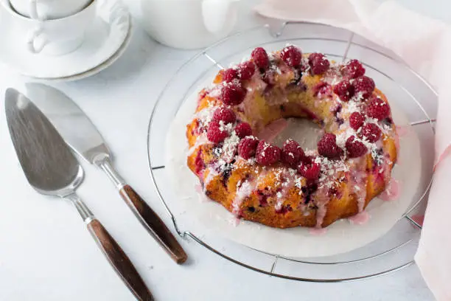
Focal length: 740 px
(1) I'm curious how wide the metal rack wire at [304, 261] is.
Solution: 29.7 cm
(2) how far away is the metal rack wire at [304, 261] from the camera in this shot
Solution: 72.4 cm
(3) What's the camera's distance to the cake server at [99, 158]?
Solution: 81.0 cm
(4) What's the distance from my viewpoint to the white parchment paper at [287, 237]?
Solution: 73.4 cm
